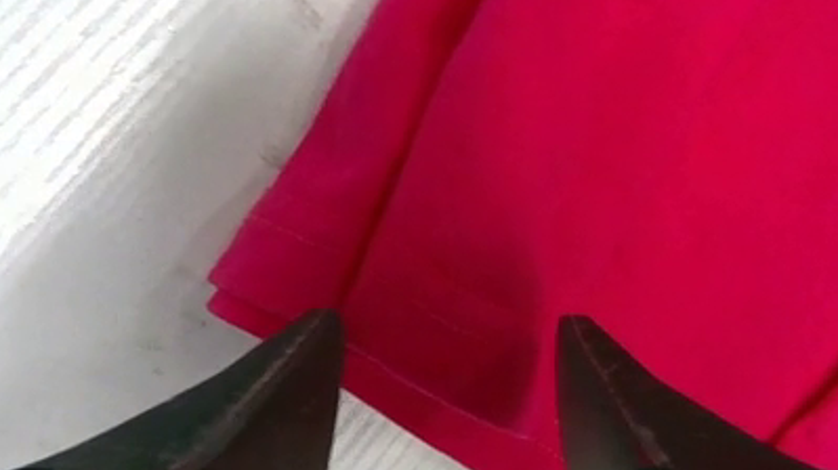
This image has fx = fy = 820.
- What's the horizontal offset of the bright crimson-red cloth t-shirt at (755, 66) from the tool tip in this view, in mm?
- That's 66 millimeters to the right.
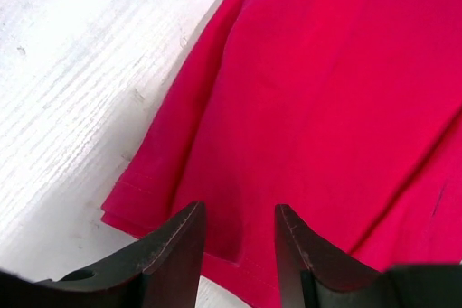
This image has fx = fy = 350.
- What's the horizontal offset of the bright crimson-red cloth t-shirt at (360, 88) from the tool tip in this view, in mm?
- That's 66 millimeters to the right.
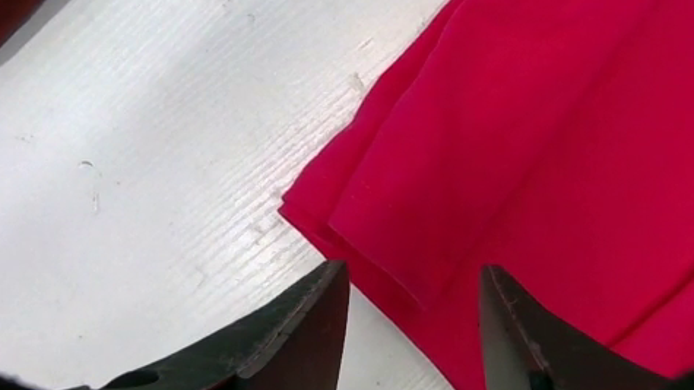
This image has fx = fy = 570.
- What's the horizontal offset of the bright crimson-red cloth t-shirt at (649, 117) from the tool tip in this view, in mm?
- That's 96 millimeters to the right.
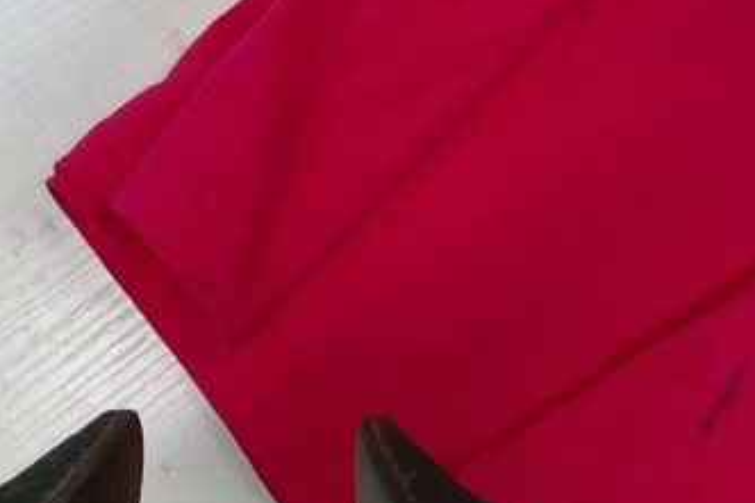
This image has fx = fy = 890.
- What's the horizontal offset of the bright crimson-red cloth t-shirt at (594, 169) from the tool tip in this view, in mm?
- That's 97 millimeters to the right.
